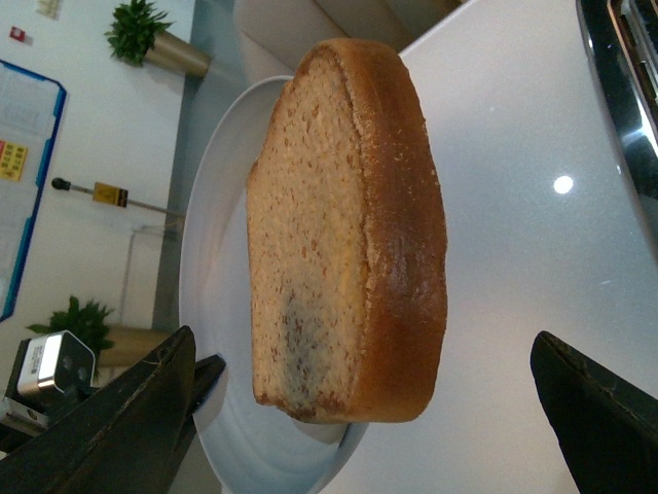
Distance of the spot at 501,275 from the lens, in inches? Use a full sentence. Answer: The estimated depth of the spot at 501,275 from the camera is 17.1 in.
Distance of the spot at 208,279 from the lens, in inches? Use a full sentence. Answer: The estimated depth of the spot at 208,279 from the camera is 11.2 in.
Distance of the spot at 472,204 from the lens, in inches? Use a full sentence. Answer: The estimated depth of the spot at 472,204 from the camera is 18.9 in.
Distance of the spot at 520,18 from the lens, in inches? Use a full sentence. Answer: The estimated depth of the spot at 520,18 from the camera is 19.1 in.
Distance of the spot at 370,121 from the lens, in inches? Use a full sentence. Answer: The estimated depth of the spot at 370,121 from the camera is 3.5 in.
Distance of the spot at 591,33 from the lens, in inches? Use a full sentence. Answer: The estimated depth of the spot at 591,33 from the camera is 8.6 in.
